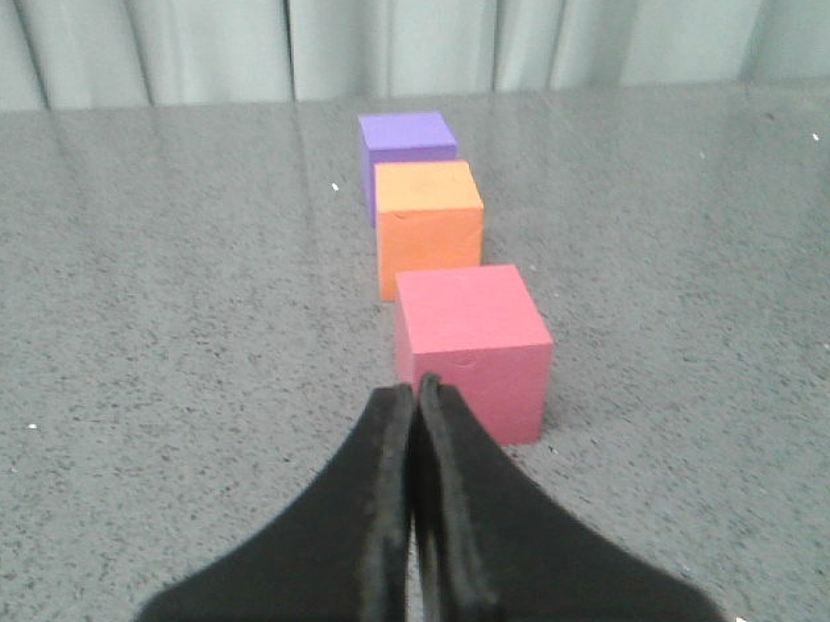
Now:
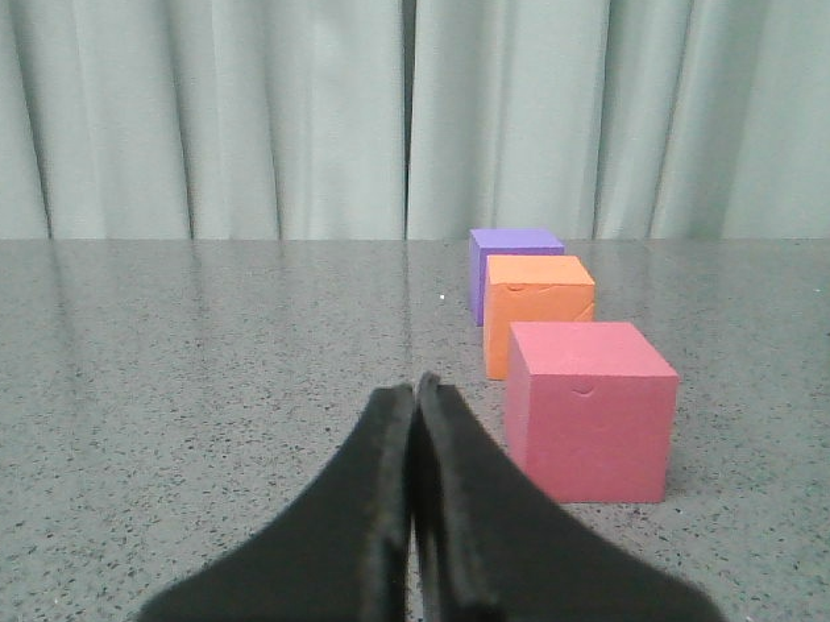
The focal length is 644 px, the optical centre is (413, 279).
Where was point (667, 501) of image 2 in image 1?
[542, 439]
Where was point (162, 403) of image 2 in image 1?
[38, 362]
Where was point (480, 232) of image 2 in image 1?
[368, 122]
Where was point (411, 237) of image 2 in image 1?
[300, 97]
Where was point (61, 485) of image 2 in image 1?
out of view
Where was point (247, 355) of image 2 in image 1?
[126, 285]
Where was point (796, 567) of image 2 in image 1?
[648, 504]
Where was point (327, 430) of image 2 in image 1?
[219, 383]
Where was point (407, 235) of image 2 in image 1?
[296, 94]
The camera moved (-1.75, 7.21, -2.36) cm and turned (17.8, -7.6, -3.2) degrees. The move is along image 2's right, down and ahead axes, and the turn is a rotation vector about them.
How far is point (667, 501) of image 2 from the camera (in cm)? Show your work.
Match in image 1: (542, 439)
Lens distortion: small
Corrected for the turn = (542, 439) rotated by (-17.8, 7.6, 3.2) degrees = (644, 701)
Shift in y = 701 - 501 = 200 px
Pixels from centre = 701 - 279 = 422 px
Depth = (focal length × move down - pixels from centre × move ahead) / shift = (644 × 7.21 - 422 × (-2.36)) / 200 = (4643.24 - (-995.92)) / 200 = 5639.16 / 200 = 28.2 cm
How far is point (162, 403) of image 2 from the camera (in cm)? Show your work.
Match in image 1: (38, 362)
Lens distortion: small
Corrected for the turn = (38, 362) rotated by (-17.8, 7.6, 3.2) degrees = (109, 547)
Shift in y = 547 - 403 = 144 px
Pixels from centre = 547 - 279 = 268 px
Depth = (focal length × move down - pixels from centre × move ahead) / shift = (644 × 7.21 - 268 × (-2.36)) / 144 = (4643.24 - (-632.48)) / 144 = 5275.72 / 144 = 36.6 cm
